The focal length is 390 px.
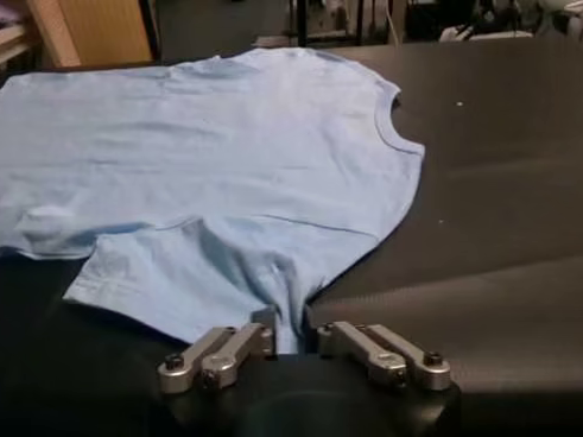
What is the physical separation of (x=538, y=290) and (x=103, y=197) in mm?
316

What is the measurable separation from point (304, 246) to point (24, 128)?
363mm

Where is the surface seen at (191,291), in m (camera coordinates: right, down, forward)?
(-0.062, 0.045, 0.237)

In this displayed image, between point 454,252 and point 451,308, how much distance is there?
0.155 ft

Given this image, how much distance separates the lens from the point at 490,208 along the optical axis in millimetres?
293

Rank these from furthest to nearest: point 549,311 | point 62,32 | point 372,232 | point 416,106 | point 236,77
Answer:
point 62,32
point 236,77
point 416,106
point 372,232
point 549,311

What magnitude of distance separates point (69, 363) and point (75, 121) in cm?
31.4

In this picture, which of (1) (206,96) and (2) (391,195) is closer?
(2) (391,195)

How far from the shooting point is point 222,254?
9.90 inches

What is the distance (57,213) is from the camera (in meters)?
0.29

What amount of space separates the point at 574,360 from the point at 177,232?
0.790 ft

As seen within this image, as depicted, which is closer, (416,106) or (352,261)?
(352,261)

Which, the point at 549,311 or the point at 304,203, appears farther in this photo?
the point at 304,203

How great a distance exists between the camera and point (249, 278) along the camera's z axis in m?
0.24

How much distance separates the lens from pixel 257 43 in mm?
3236

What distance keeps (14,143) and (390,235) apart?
1.274ft

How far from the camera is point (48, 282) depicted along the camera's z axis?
25.1cm

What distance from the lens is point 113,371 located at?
0.20 meters

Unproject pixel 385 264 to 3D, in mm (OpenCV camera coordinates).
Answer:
(60, 30, 255)

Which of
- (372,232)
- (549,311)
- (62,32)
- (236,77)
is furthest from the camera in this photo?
(62,32)

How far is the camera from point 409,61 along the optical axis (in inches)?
20.47

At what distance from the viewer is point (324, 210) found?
294 millimetres

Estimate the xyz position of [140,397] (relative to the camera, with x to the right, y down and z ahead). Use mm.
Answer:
(-78, 92, 196)
